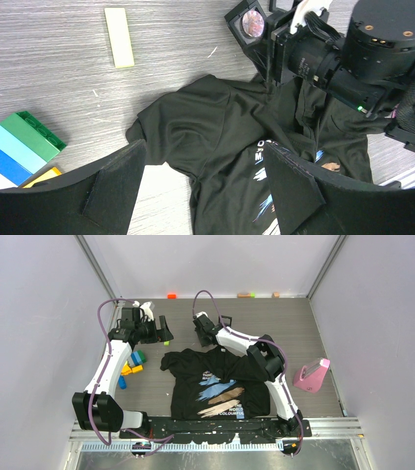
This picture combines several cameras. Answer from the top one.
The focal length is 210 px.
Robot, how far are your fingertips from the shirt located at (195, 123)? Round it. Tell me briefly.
The shirt located at (195, 123) lies roughly 16 cm from the fingertips.
